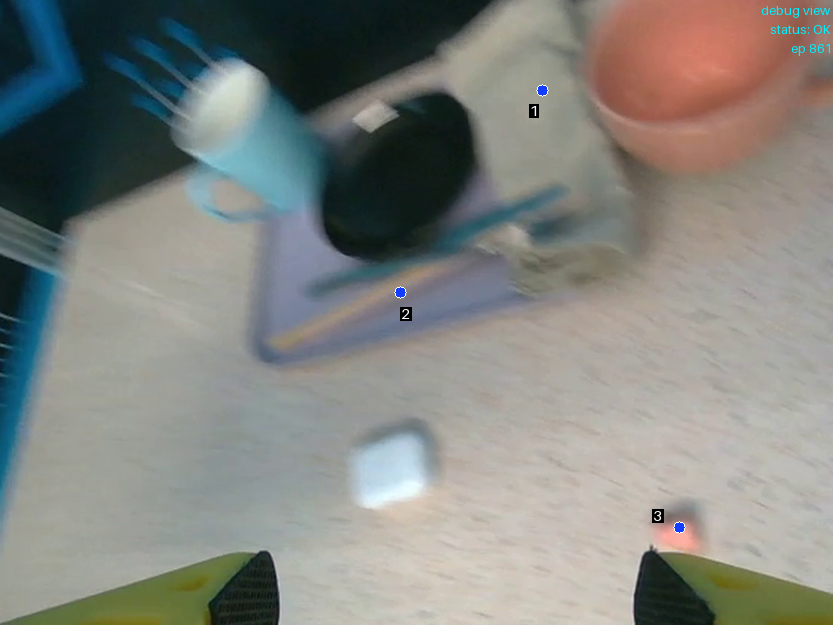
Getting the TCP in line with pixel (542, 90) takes 62 mm to the right and 64 mm up.
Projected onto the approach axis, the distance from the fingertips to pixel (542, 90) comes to 374 mm.
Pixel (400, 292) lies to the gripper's left.
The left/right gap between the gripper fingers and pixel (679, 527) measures 119 mm to the right.
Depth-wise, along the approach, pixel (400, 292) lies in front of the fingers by 345 mm.
